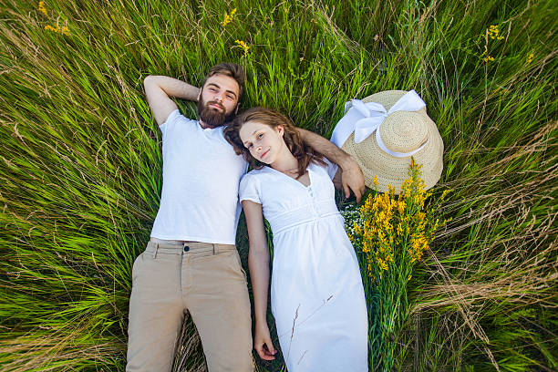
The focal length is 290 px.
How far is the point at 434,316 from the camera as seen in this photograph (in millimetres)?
2365

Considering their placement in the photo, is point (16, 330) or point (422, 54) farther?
point (422, 54)

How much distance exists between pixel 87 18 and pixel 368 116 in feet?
10.3

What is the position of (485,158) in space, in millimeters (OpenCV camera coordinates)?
(1861, -251, 2570)

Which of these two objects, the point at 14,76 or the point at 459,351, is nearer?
the point at 459,351

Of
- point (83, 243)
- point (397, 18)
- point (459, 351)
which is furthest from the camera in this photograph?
point (397, 18)

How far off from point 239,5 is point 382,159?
2.28 meters

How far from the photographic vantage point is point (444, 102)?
272 cm

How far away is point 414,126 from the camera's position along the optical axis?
2.26 m

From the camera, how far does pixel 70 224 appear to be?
263cm

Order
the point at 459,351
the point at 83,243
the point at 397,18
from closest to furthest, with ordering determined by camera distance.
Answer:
1. the point at 459,351
2. the point at 83,243
3. the point at 397,18

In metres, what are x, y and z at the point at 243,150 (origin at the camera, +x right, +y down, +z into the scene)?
(-0.33, -0.33, 2.71)

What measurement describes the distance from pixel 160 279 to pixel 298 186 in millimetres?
1376

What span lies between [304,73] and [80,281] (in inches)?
113

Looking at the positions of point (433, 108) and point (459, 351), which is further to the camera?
point (433, 108)

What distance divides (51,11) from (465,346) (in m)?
5.16

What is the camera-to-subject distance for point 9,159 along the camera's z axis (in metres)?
2.62

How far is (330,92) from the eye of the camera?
9.59 feet

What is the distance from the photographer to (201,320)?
225cm

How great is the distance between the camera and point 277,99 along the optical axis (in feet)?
9.66

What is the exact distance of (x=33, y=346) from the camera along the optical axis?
2.21 m

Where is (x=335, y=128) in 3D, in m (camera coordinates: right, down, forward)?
(0.56, -0.57, 2.81)

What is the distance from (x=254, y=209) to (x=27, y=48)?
2764mm
